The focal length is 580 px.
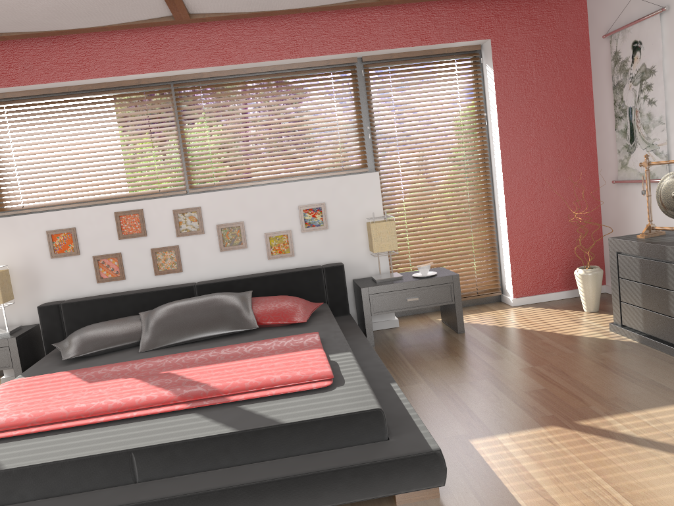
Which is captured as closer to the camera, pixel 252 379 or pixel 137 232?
pixel 252 379

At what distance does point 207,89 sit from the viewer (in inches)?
177

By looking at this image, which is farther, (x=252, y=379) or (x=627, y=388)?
(x=627, y=388)

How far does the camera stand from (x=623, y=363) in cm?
318

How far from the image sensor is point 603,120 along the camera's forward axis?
14.8 feet

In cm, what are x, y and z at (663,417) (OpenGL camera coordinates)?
(139, -70, -249)

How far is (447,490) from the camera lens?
2.13 m

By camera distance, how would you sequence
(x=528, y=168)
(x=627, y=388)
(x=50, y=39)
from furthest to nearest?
1. (x=528, y=168)
2. (x=50, y=39)
3. (x=627, y=388)

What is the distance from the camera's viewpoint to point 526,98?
15.0 feet

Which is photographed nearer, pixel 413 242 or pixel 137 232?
pixel 137 232

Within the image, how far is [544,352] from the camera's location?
350 cm

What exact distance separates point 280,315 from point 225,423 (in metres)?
1.46

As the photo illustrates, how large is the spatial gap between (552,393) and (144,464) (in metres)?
1.93

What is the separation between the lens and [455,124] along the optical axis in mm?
4691

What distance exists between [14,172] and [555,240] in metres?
4.24

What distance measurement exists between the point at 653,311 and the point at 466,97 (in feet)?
7.23

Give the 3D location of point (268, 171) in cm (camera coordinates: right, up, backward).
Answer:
(-53, 64, -458)

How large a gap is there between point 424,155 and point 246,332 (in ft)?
6.83

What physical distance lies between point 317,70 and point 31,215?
2356 millimetres

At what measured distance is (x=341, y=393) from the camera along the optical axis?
7.81ft

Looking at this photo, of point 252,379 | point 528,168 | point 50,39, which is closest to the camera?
point 252,379

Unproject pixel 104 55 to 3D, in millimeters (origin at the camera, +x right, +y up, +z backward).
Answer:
(-1657, 1408, -4170)

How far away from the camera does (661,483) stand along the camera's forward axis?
2010mm
